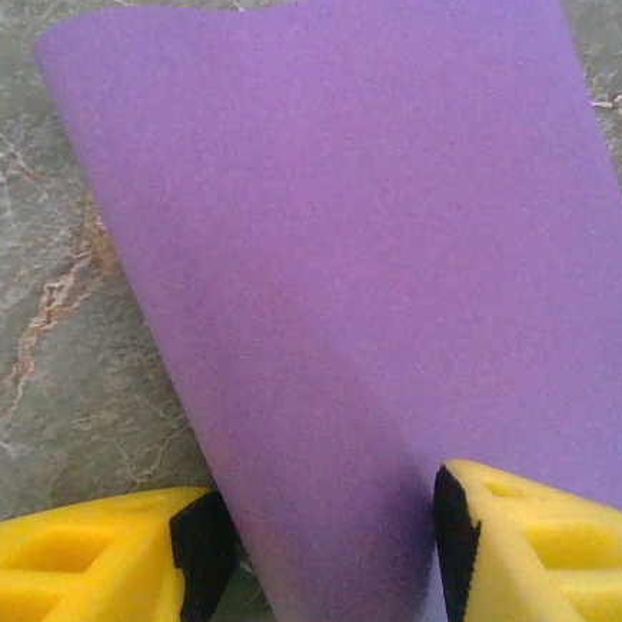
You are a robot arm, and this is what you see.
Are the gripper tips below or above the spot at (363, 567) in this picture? above
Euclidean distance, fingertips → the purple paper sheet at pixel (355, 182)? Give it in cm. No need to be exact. 5
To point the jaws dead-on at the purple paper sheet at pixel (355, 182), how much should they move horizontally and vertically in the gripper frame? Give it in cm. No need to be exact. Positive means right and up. 1, 5
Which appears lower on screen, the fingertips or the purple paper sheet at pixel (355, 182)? the fingertips
